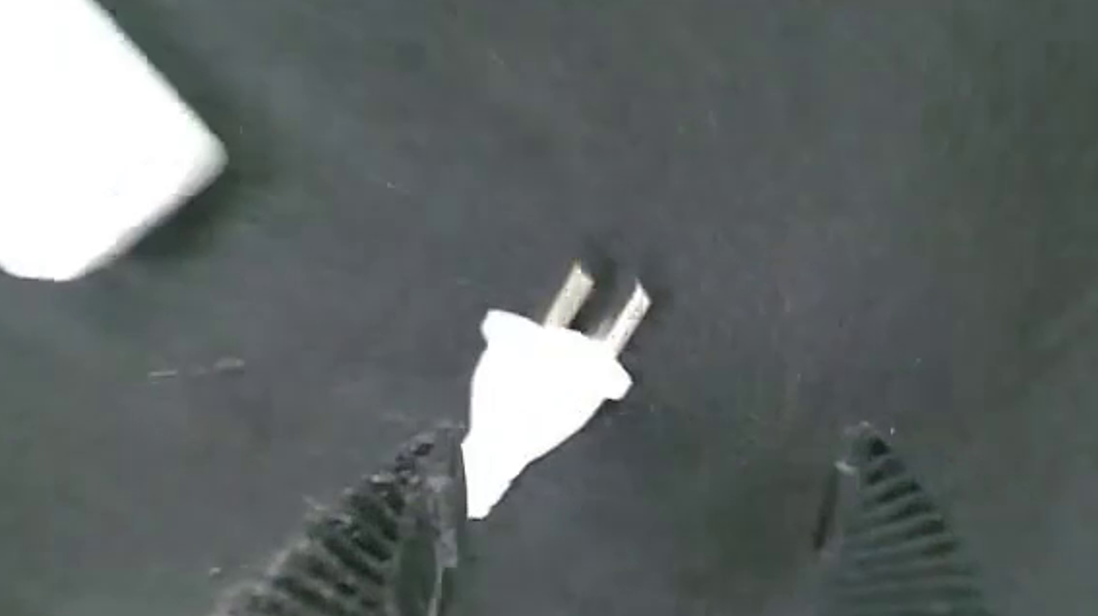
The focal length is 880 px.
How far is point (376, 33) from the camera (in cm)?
13.7
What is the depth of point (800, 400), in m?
0.162
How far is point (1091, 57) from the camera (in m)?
0.149
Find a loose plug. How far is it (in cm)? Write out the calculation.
Position in the image: (547, 380)
Edges: (484, 319), (579, 429)
Size in the image = √((579 - 484)² + (429 - 319)²) = 145 px
Real size ≈ 2.7 cm
Depth = focal length × real size / size in the image = 880 × 2.7 / 145 = 16.4 cm
